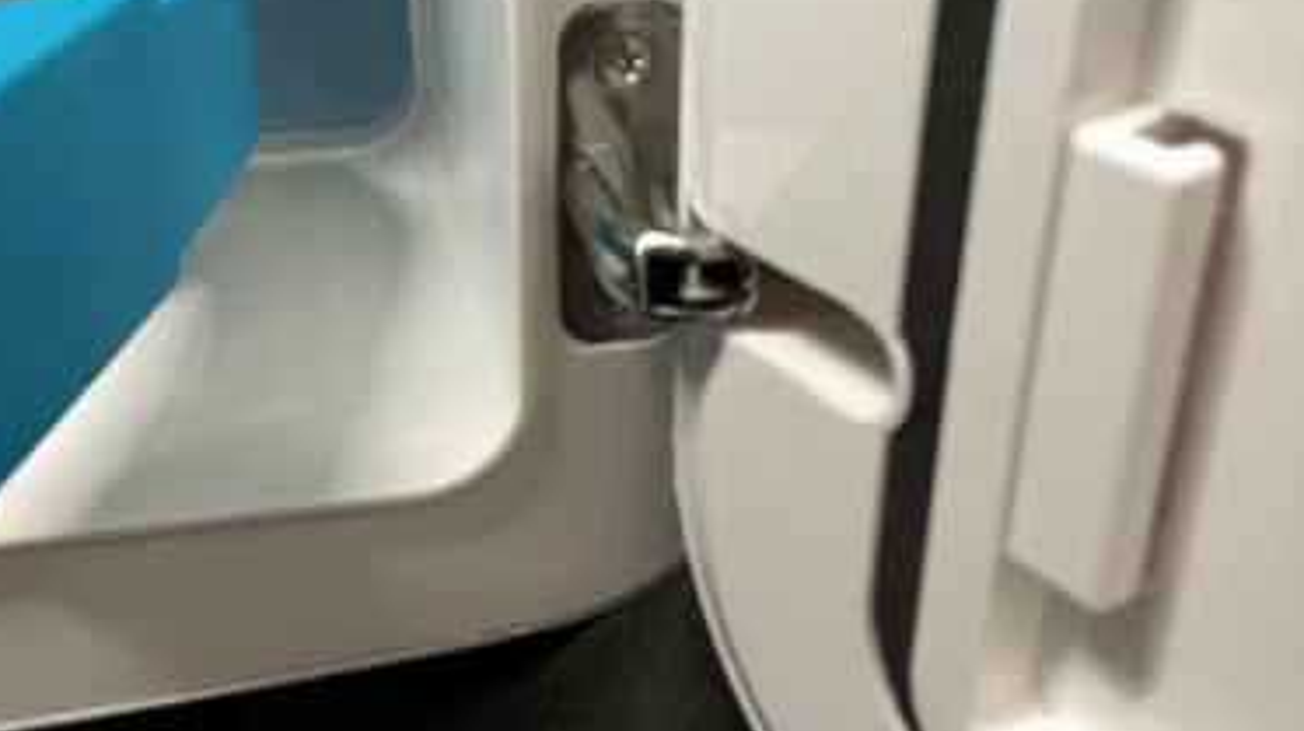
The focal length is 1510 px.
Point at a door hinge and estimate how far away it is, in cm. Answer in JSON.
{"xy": [648, 267], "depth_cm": 13.0}
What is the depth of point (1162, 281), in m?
0.091
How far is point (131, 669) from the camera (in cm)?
16.0
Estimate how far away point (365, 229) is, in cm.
19.8
